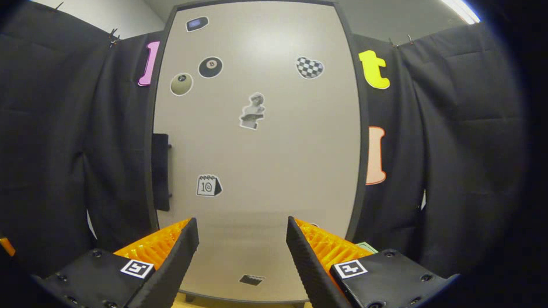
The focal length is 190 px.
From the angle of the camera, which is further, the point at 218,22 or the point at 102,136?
the point at 102,136

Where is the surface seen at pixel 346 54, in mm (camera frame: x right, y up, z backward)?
(135, 189, -264)

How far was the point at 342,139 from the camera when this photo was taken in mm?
271

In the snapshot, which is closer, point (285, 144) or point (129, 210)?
point (285, 144)

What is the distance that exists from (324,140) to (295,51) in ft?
0.55

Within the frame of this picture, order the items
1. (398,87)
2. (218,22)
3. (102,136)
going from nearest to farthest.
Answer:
(218,22)
(102,136)
(398,87)

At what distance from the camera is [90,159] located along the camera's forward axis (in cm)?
62.1

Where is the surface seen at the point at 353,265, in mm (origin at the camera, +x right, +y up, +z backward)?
(43, -63, -72)

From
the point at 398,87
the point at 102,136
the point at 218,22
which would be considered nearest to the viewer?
the point at 218,22

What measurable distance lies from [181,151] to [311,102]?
0.21 m

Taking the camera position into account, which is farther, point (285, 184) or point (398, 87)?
point (398, 87)

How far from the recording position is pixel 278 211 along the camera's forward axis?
274 mm

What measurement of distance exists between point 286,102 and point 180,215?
265 mm

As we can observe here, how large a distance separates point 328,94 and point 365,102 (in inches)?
2.65

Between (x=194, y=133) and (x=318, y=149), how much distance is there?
0.613ft

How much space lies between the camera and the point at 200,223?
0.27 meters

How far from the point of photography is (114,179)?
2.204ft

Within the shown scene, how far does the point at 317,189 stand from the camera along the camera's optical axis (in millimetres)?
275

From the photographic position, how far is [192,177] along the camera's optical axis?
264 millimetres

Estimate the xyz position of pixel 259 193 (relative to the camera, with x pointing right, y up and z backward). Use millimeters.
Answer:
(-19, -66, -271)

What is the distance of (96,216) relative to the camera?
2.078ft

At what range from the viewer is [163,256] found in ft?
0.26

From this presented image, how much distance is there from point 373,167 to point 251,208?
0.79 m
